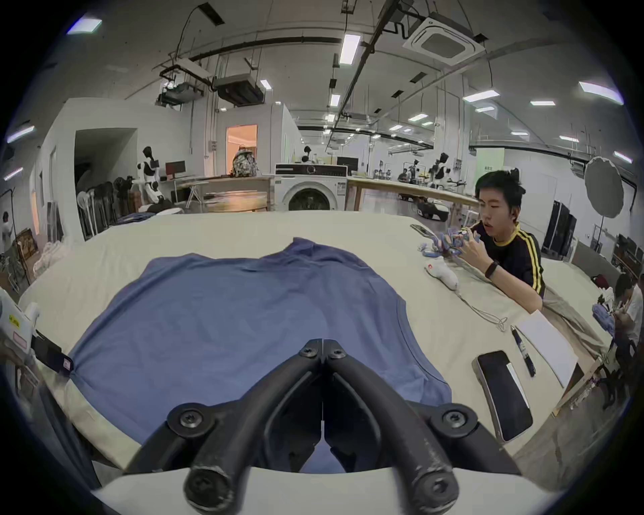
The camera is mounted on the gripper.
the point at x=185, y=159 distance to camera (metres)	4.557
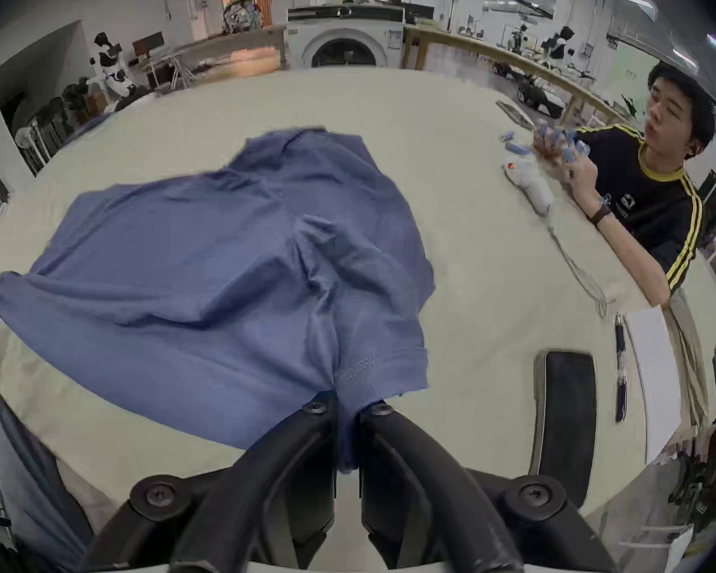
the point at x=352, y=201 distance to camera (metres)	0.276
